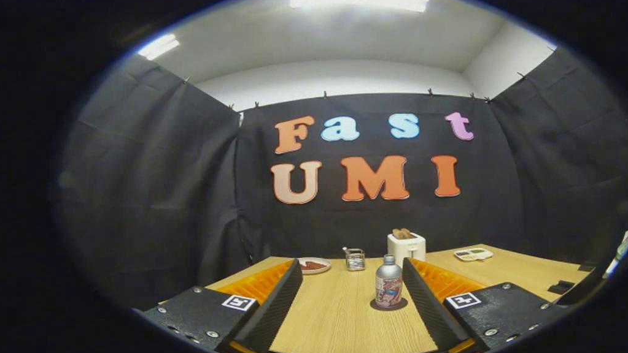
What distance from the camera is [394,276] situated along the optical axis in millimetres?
314

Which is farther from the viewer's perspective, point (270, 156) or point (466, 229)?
point (270, 156)

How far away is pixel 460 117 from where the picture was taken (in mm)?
1037

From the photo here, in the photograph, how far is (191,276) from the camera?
68.0 centimetres

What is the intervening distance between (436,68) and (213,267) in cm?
272.8

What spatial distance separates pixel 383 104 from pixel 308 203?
0.889 metres

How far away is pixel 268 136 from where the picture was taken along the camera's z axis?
4.109 feet

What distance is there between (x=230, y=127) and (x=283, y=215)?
0.819 meters

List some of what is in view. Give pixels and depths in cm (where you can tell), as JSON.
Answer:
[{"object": "small clear glass cup", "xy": [355, 260]}, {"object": "white toaster", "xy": [406, 246], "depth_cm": 56.3}, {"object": "dark round coaster", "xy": [401, 303], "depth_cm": 30.9}, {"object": "wooden table", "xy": [334, 325], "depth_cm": 25.6}, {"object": "plate", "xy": [314, 265], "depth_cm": 68.5}, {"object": "small silver bottle", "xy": [388, 281], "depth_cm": 31.3}]

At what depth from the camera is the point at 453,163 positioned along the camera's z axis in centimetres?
93.8

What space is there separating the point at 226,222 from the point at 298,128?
0.778 m

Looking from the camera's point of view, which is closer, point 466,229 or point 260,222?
point 466,229

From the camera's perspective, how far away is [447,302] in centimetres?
5.6

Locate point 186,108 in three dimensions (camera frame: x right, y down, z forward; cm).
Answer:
(-70.5, -48.8, 89.0)

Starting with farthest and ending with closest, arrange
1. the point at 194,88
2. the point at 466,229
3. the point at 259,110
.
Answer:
1. the point at 259,110
2. the point at 194,88
3. the point at 466,229

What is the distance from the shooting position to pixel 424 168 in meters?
0.958

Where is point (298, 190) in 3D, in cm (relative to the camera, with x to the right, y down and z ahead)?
(-7.7, 9.1, 106.0)

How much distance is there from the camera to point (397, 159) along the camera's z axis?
994 millimetres
